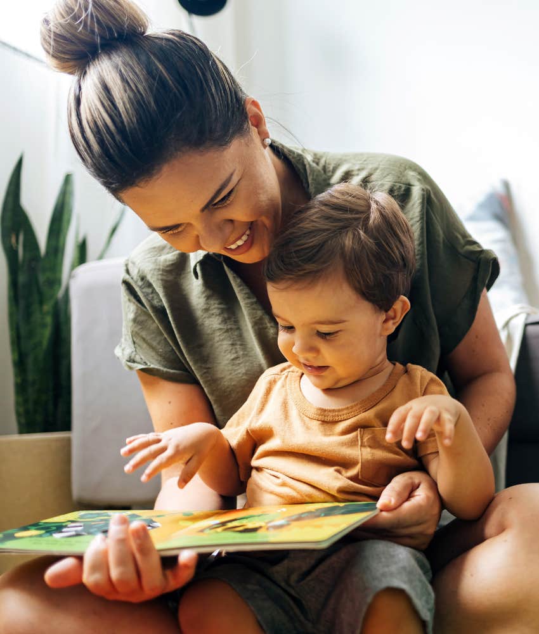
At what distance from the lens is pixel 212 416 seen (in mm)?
1135

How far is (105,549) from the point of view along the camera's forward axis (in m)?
0.64

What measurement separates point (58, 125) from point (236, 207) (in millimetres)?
1284

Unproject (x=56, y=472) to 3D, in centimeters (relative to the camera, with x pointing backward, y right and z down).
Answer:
(-156, -46, 34)

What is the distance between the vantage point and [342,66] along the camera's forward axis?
2322 millimetres

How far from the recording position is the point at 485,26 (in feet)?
6.99

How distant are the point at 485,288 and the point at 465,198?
3.71ft

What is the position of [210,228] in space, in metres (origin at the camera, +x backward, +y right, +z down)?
(-0.89, -0.07, -0.11)

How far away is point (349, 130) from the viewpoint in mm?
2314

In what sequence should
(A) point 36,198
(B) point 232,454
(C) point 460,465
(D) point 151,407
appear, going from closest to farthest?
(C) point 460,465 < (B) point 232,454 < (D) point 151,407 < (A) point 36,198

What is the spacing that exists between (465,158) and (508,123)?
16cm

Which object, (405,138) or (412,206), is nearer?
(412,206)

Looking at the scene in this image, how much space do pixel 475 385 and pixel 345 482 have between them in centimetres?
31

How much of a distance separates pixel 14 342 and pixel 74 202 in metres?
0.50

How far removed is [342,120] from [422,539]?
1776 millimetres

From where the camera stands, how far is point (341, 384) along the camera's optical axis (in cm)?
88

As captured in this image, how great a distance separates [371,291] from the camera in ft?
2.78

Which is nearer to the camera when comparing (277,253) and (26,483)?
(277,253)

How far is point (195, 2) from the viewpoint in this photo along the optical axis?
185 cm

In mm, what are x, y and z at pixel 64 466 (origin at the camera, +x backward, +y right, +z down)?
(-1568, -446, 326)

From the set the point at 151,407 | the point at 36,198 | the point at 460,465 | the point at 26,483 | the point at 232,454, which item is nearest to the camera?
the point at 460,465

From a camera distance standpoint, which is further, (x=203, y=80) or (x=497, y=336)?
(x=497, y=336)

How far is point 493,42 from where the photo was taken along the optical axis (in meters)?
2.13
